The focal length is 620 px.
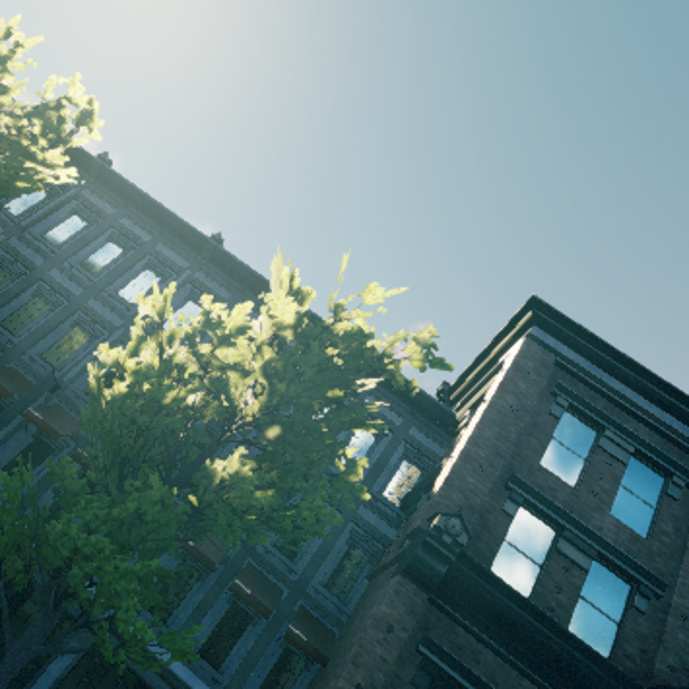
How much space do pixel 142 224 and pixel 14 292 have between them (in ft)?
15.2

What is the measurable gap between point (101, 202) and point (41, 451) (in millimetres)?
8757

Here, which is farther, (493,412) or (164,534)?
(493,412)

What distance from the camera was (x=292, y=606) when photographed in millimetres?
15531

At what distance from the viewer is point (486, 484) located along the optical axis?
13.9m

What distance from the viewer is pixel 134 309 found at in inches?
731

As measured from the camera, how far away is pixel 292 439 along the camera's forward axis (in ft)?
35.3

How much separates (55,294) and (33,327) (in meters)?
1.20

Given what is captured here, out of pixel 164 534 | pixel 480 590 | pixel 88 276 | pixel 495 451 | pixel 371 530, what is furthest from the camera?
pixel 88 276

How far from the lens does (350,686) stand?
442 inches

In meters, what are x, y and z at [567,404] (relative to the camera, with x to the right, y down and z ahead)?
(5.38, 1.42, 15.71)

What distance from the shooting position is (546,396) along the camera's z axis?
1584 centimetres

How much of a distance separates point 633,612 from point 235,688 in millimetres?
8715

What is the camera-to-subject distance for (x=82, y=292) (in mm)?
18243

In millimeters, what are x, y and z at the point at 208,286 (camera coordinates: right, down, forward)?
(-4421, -1905, 19660)

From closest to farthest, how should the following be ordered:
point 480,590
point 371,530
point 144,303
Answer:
1. point 144,303
2. point 480,590
3. point 371,530

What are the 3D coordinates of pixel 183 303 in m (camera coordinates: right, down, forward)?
(-5.12, -1.31, 19.20)

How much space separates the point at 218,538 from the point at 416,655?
5.97 meters

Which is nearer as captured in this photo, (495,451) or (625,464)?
(495,451)

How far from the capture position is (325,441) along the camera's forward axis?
10.9m

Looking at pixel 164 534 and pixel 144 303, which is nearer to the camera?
pixel 164 534

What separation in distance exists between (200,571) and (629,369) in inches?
468

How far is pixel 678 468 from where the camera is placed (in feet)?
51.0
